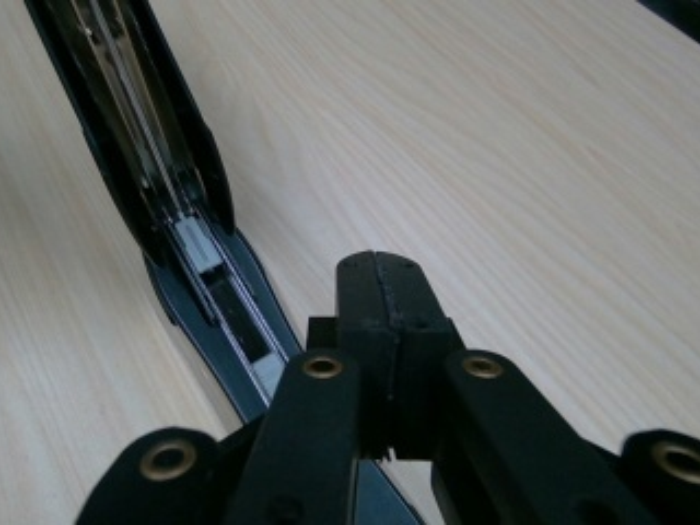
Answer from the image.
Say the depth of point (530,132). (Unit: mm)
Answer: About 324 millimetres.
depth check: point (541,180) vs point (64,215), which is farther
Answer: Point (541,180).
Between point (337,119) and point (5,449), which is nearer the lens?
Answer: Point (5,449).
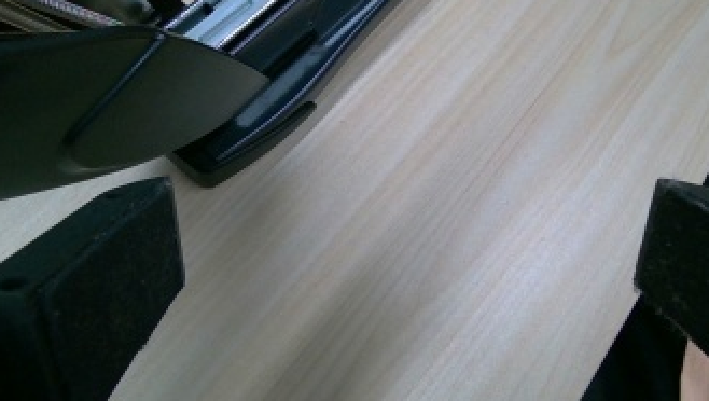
Say the depth of point (285,201). (Unit: mm)
Answer: About 171 millimetres.
depth check: point (255,274) vs point (156,229), which is farther
Answer: Point (255,274).
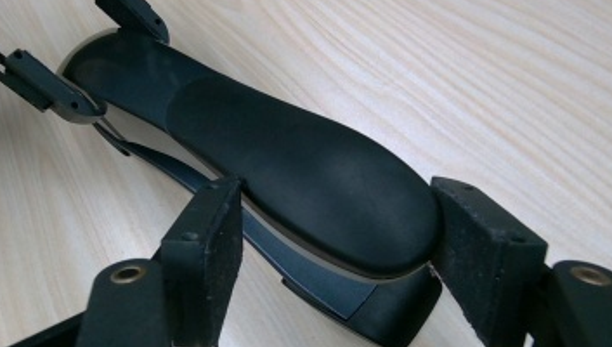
Say the depth of point (494,269). (Unit: mm)
Answer: About 72 millimetres.
depth check: point (423,35) vs point (456,342), which is farther
Answer: Point (423,35).
